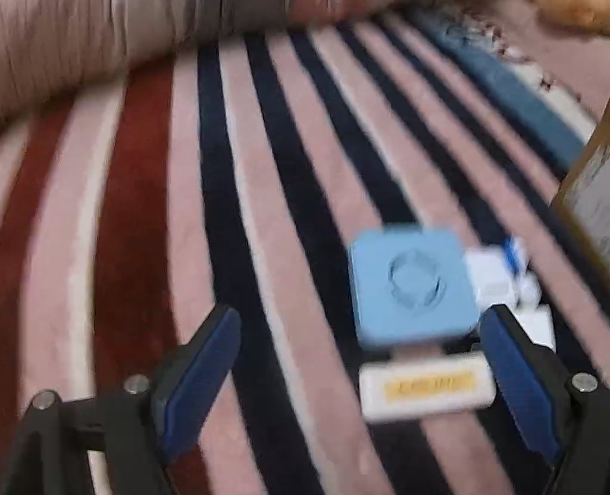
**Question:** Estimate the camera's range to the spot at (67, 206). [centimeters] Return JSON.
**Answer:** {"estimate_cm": 31.0}

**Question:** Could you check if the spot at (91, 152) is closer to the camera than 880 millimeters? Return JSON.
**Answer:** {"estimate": true}

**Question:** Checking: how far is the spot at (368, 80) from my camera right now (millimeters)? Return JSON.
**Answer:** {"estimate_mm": 411}

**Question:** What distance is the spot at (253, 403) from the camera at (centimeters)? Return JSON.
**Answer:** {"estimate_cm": 21.6}

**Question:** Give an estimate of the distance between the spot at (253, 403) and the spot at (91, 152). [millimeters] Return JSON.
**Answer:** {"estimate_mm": 321}

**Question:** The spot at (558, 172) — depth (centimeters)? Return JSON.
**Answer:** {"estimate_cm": 31.2}

